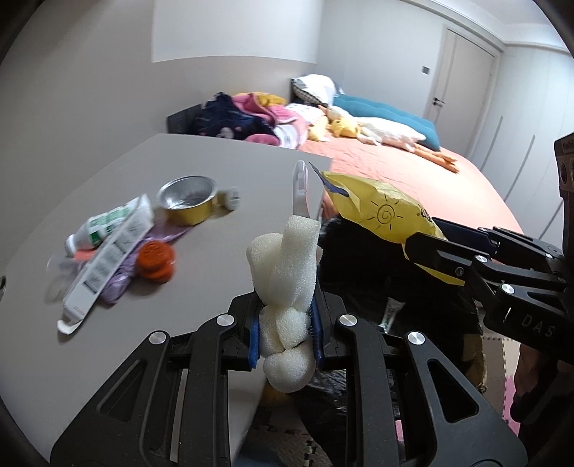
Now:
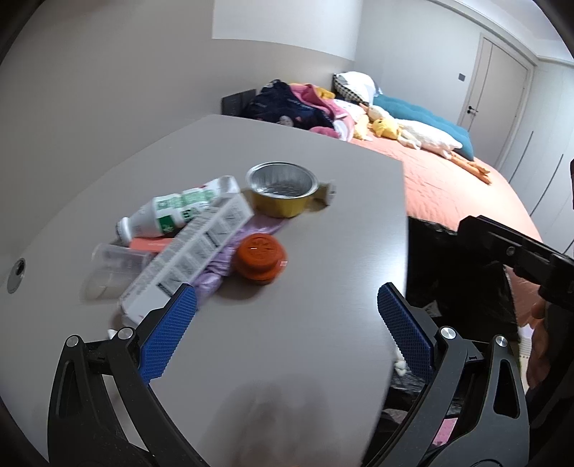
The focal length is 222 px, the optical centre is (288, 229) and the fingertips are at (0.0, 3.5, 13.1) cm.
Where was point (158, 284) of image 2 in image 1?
[83, 283]
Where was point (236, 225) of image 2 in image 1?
[138, 235]
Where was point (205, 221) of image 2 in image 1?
[115, 233]
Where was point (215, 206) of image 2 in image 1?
[124, 220]
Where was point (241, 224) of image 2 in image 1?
[143, 234]
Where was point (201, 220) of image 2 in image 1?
[114, 233]
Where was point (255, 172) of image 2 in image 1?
[167, 188]
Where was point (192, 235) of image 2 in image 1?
[105, 245]
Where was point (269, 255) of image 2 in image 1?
[157, 257]
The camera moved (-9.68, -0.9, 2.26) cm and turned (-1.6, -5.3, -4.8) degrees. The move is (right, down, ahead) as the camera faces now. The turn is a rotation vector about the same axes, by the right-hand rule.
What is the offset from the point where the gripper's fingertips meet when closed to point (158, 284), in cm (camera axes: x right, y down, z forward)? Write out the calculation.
Match in image 1: (83, 283)
Lens distortion: too large to triangulate
Depth ≈ 14.2 cm
Right of the camera ≈ -9.8 cm
Down from the camera ≈ 4.1 cm
From the fingertips = (right, down, depth) - fingertips = (-9.8, 4.1, 14.2) - (0.0, 3.5, 13.1) = (-9.8, 0.6, 1.1) cm
If I closed now, would that point be between the fingertips? no
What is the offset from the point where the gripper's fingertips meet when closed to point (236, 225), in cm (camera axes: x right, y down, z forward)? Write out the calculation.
Match in image 1: (138, 235)
Lens distortion: too large to triangulate
Depth ≈ 19.3 cm
Right of the camera = (x - centre x) * depth / focal length = (236 - 288) * 19.3 / 222 = -4.5 cm
Down from the camera = (y - centre y) * depth / focal length = (225 - 229) * 19.3 / 222 = -0.3 cm
From the fingertips = (right, down, depth) - fingertips = (-4.5, -0.3, 19.3) - (0.0, 3.5, 13.1) = (-4.5, -3.8, 6.2) cm
If I closed now, would that point be between the fingertips? no
